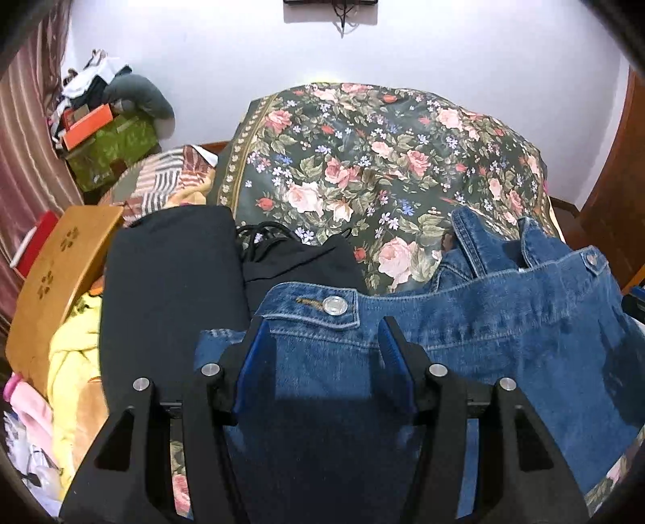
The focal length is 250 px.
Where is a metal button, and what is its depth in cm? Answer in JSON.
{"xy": [336, 305], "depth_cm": 15.5}
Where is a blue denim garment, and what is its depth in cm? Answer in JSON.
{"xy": [504, 335], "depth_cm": 12.2}
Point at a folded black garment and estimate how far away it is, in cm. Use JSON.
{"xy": [169, 282], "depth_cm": 19.5}
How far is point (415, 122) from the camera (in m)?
0.414
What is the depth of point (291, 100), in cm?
39.4
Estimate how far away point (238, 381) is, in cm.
7.3
